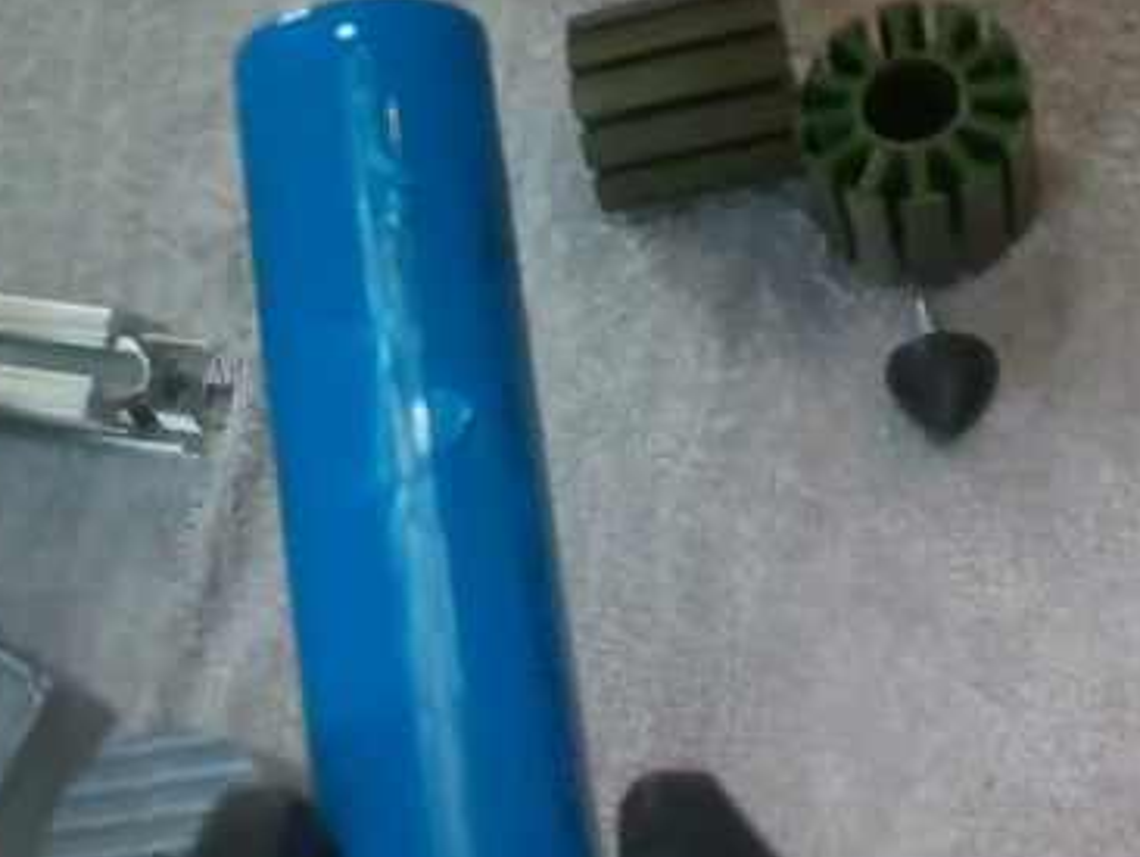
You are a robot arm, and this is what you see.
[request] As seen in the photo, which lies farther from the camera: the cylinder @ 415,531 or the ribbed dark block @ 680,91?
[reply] the ribbed dark block
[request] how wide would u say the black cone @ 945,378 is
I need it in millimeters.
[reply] 19 millimeters
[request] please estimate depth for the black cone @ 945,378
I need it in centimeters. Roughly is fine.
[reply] 34 centimeters
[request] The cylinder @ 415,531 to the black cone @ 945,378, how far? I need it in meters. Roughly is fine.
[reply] 0.26 meters
